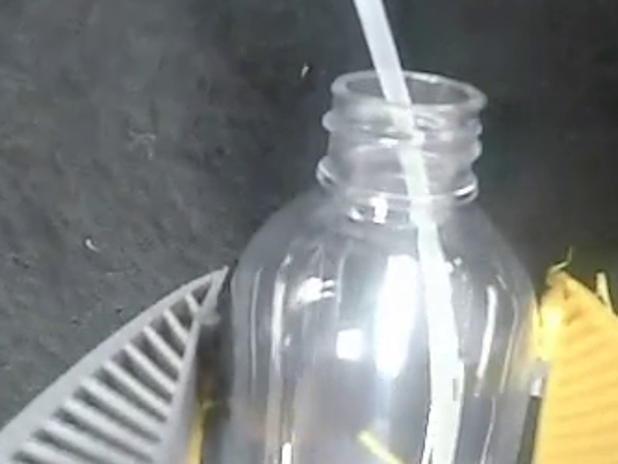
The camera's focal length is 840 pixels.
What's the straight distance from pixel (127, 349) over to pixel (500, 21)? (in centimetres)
6.9 cm
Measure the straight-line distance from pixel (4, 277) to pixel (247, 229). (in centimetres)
4.3 cm
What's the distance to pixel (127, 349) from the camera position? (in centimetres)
11.2 cm
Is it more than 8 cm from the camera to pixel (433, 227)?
yes
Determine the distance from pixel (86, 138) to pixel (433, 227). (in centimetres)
5.8 cm
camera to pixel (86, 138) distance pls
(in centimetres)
13.3 cm
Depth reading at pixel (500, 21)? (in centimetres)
12.0 cm
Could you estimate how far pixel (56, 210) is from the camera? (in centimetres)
14.0 cm
